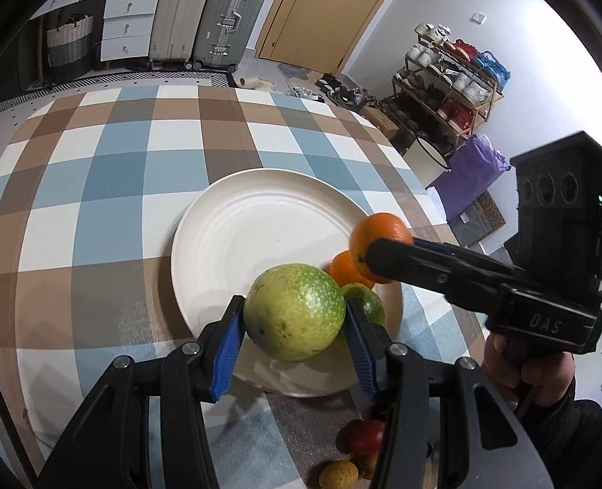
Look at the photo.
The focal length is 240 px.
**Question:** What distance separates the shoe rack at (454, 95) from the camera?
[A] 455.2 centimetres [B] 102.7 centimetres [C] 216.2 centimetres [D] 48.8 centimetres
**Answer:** [B]

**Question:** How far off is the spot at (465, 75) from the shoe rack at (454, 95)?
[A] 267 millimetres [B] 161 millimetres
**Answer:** [B]

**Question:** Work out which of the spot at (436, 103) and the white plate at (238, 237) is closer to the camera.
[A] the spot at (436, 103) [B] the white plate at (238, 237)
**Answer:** [B]

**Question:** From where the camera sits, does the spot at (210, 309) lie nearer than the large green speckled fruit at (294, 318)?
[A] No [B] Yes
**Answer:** [A]

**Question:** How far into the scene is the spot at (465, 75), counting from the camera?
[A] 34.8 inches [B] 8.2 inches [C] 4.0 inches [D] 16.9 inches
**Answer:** [A]

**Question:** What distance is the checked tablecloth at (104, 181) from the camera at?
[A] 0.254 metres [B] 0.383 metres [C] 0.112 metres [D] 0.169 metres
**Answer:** [D]

